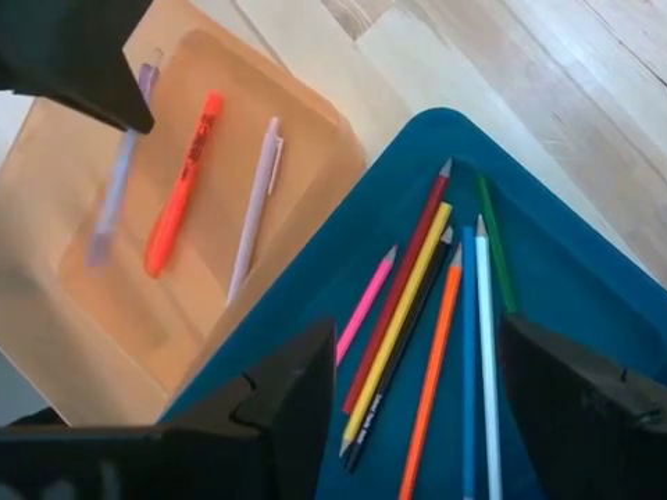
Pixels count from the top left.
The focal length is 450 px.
pencils pixel:
<439, 336>
range to pixel <264, 309> (centimeters):
25.6
orange-red marker position in the image:
<182, 178>
